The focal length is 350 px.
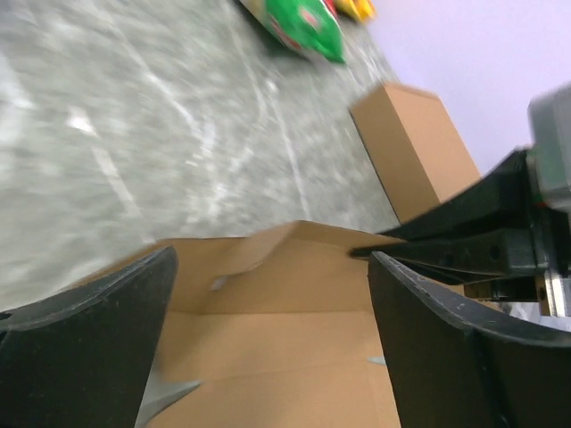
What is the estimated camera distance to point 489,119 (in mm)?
643

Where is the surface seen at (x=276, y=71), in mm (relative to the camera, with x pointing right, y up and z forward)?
(-11, 187, 451)

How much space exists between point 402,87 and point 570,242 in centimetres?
41.4

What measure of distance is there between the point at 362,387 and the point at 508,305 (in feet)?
1.233

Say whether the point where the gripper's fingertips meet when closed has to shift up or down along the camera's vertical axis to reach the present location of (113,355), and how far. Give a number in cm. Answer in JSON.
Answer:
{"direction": "down", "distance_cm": 2.2}

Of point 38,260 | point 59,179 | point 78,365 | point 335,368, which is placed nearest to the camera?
point 78,365

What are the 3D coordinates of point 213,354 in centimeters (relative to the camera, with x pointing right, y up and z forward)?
(-5.2, -10.2, 25.7)

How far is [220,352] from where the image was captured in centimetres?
26.1

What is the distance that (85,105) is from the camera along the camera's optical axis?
0.911 ft

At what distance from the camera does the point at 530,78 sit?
23.08 inches

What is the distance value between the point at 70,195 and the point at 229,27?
30.0cm

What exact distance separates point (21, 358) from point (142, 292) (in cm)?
5.3

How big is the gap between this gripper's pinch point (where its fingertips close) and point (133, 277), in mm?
57

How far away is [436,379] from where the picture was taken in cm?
8.2

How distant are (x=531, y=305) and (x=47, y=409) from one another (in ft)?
2.387

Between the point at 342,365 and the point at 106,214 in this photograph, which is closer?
the point at 106,214

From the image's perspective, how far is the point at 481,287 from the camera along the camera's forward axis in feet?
0.702

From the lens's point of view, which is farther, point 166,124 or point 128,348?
point 166,124

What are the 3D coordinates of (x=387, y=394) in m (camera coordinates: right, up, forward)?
(0.101, -0.175, 0.339)

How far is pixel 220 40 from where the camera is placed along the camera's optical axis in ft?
1.346

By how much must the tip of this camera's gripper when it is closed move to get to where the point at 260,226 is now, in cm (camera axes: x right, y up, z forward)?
(-1.7, 0.8, 18.4)

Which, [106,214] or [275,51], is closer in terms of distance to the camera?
[106,214]

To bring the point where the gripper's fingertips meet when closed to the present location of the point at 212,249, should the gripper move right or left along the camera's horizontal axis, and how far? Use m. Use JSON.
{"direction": "left", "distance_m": 0.037}

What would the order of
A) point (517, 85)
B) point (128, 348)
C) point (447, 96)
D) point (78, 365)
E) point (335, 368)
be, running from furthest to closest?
point (447, 96)
point (517, 85)
point (335, 368)
point (128, 348)
point (78, 365)

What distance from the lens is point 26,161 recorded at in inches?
9.30

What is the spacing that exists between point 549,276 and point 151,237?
248 millimetres

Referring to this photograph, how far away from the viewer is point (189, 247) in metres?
0.202
